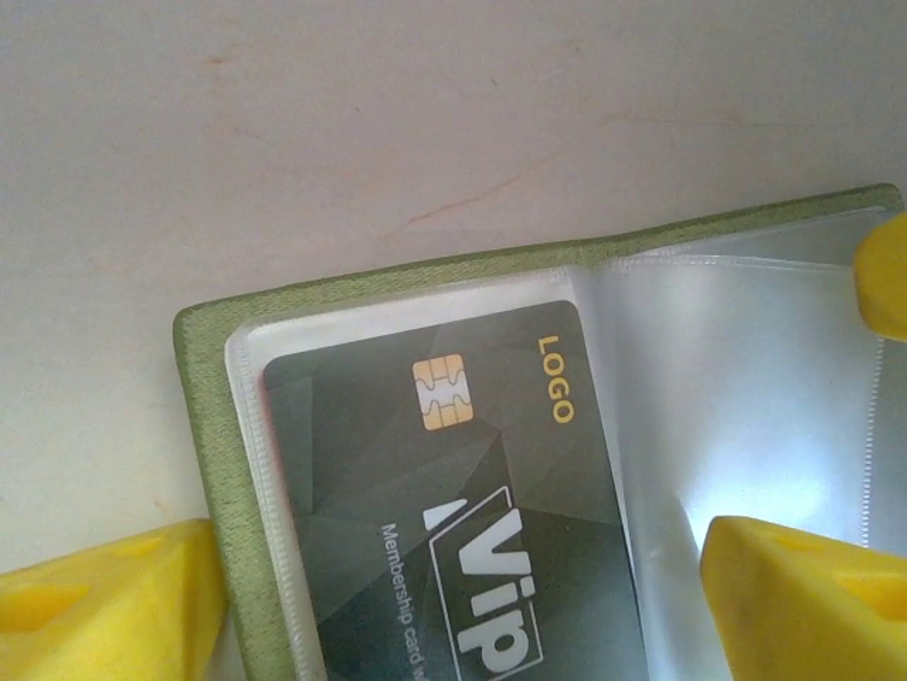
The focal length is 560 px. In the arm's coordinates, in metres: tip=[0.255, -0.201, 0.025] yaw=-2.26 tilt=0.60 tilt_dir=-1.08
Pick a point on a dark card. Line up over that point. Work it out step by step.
Dark card: pixel (454, 468)
Spot straight below the gripper: (463, 547)
Gap right in the picture ≈ -0.004 m
Gap up in the picture ≈ 0.014 m
Picture right, in the arm's axes = (cos(yaw), sin(yaw)) = (cos(-2.26), sin(-2.26)) = (-0.636, -0.772)
Picture up, in the arm's axes = (-sin(yaw), cos(yaw)) = (0.772, -0.636)
Move = gap right · picture right + gap up · picture up = -0.004 · (-0.636, -0.772) + 0.014 · (0.772, -0.636) = (0.013, -0.006) m
Goal = tip + move = (0.255, -0.201) + (0.013, -0.006) = (0.268, -0.207) m
Distance to move = √(0.013² + (-0.006)²) = 0.014 m
Already lined up (within 0.02 m)? 0.014 < 0.02, so yes
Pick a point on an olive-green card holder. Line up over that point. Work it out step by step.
Olive-green card holder: pixel (214, 426)
Spot straight below the gripper: (463, 547)
Gap right in the picture ≈ -0.038 m
Gap up in the picture ≈ 0.021 m
Picture right, in the arm's axes = (cos(yaw), sin(yaw)) = (cos(-2.26), sin(-2.26)) = (-0.636, -0.772)
Picture up, in the arm's axes = (-sin(yaw), cos(yaw)) = (0.772, -0.636)
Move = gap right · picture right + gap up · picture up = -0.038 · (-0.636, -0.772) + 0.021 · (0.772, -0.636) = (0.040, 0.016) m
Goal = tip + move = (0.255, -0.201) + (0.040, 0.016) = (0.295, -0.185) m
Distance to move = √(0.040² + 0.016²) = 0.043 m
Already lined up (within 0.02 m)? 0.043 ≥ 0.02, so no
